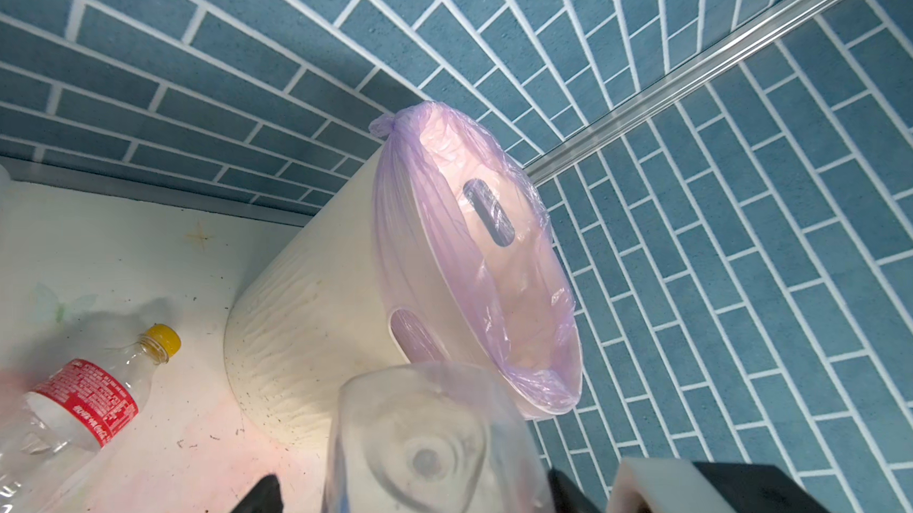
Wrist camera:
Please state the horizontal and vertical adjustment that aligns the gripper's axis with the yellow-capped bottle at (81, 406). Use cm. 23.1 left, 10.3 down
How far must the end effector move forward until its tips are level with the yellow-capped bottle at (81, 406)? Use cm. 12.3
